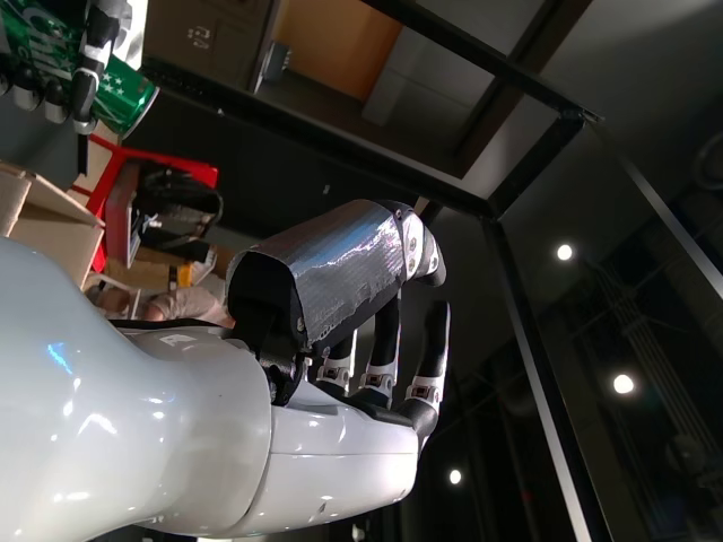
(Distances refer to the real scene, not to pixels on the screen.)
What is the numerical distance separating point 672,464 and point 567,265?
1.75 m

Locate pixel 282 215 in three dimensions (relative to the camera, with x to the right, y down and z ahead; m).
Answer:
(-0.675, -0.484, 3.632)

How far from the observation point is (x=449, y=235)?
362.8cm

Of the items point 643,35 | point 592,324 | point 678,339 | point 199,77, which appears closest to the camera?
point 199,77

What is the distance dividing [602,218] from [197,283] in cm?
355.4

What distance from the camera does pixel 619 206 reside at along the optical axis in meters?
3.50

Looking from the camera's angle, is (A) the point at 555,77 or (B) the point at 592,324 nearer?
(A) the point at 555,77

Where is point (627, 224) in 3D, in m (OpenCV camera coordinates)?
(2.145, -0.413, 3.618)

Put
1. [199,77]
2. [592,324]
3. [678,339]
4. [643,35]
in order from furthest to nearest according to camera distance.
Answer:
[592,324], [678,339], [643,35], [199,77]

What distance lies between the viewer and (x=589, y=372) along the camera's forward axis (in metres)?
3.60

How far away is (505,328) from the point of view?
14.756 ft

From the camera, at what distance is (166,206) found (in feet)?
5.84

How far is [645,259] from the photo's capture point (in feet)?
11.02

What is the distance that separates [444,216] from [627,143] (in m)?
1.31

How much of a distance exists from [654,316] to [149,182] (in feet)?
10.94

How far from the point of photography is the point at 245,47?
2433 millimetres

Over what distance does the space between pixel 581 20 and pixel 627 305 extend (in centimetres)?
210.9

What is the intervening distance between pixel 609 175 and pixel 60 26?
369.1 cm

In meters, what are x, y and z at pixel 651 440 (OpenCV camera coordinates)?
(1.923, 1.123, 2.965)

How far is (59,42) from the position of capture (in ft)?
0.94

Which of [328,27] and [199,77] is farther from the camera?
[328,27]

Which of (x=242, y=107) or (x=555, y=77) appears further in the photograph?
(x=555, y=77)

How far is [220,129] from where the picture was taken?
3.12 m
